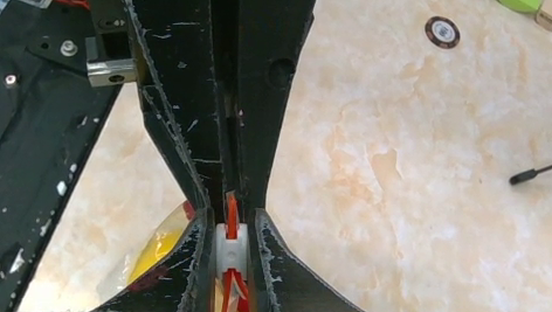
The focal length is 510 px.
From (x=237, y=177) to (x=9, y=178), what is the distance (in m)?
0.285

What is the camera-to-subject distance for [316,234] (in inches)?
16.59

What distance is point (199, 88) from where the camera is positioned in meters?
0.137

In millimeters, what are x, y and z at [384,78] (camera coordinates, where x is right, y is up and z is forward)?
(106, 76, 504)

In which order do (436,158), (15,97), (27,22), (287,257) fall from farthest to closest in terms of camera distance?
(436,158) → (27,22) → (15,97) → (287,257)

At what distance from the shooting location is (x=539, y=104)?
1.788 ft

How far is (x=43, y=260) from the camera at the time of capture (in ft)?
1.172

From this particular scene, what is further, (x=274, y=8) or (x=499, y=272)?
(x=499, y=272)

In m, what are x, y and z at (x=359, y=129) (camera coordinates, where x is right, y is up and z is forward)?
(0.077, 0.025, 0.473)

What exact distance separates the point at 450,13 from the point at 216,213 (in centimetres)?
48.9

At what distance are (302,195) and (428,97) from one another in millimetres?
175

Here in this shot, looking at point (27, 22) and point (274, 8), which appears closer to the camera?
point (274, 8)

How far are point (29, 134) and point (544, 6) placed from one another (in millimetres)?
557

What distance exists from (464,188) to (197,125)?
0.391 meters

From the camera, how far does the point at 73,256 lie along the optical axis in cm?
36.4

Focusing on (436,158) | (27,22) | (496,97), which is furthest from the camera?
(496,97)

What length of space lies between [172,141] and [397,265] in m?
0.302

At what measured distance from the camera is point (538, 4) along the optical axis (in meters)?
0.584

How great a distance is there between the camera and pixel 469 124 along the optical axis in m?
0.509

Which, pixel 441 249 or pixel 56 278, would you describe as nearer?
pixel 56 278

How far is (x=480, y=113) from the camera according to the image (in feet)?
1.699

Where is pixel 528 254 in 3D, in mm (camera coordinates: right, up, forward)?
(228, -89, 469)

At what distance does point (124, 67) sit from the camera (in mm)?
185
